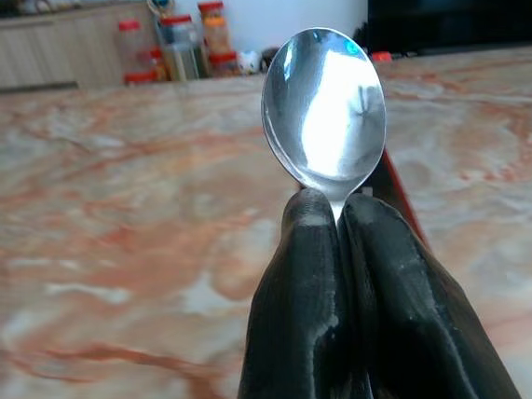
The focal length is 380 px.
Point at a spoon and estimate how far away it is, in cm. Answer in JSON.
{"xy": [323, 112], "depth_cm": 11.7}
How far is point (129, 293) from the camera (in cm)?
29.2
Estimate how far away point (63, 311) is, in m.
0.279
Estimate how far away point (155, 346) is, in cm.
25.0
